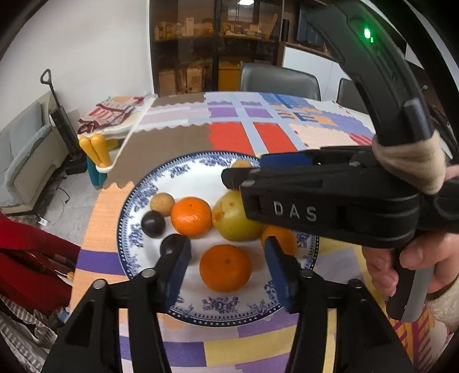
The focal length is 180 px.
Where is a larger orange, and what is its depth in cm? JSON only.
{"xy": [225, 267], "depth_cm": 12.1}
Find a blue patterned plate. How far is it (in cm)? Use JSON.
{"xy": [193, 175], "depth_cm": 22.7}
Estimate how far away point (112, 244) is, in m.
0.157
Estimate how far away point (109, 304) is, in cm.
5.5
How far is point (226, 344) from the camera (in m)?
0.107
